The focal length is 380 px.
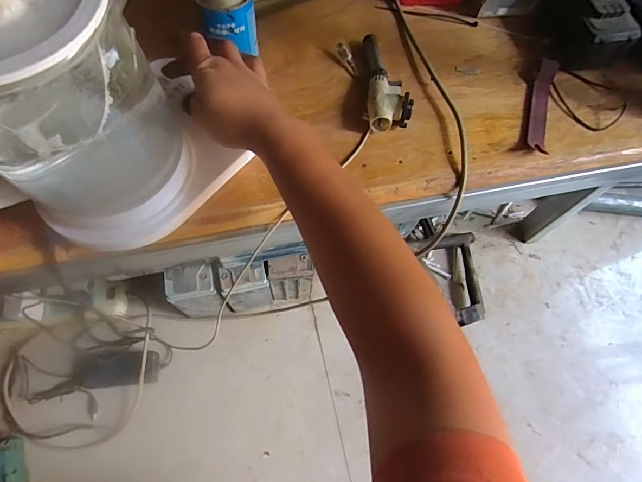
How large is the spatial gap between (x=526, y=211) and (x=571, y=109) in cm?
41.6

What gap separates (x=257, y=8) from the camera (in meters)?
0.488

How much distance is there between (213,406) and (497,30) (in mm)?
767

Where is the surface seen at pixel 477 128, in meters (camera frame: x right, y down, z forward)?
(0.193, -0.138, 0.463)

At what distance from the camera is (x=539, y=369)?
0.740 m

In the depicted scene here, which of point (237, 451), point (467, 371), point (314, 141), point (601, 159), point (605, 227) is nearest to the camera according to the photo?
point (467, 371)

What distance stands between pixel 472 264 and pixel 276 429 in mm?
503

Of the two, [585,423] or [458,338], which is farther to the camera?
[585,423]

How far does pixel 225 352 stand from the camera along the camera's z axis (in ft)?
2.381

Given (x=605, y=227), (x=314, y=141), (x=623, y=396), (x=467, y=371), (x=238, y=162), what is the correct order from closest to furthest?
1. (x=467, y=371)
2. (x=314, y=141)
3. (x=238, y=162)
4. (x=623, y=396)
5. (x=605, y=227)

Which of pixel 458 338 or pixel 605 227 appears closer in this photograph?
pixel 458 338

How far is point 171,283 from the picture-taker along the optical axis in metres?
0.602

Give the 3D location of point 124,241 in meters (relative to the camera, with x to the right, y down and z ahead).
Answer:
(-0.190, 0.000, 0.365)

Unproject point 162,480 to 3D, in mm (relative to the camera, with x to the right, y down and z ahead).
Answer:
(-269, 406, 638)

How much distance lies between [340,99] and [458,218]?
1.547ft

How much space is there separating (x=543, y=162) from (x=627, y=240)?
0.585m

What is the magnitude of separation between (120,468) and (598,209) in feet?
3.551

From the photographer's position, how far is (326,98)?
1.556ft

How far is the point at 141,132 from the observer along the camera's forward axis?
337mm

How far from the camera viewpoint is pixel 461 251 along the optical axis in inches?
31.62

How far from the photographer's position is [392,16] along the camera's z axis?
0.523 m

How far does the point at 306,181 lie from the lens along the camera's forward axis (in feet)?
0.971

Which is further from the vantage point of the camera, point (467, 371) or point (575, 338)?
point (575, 338)
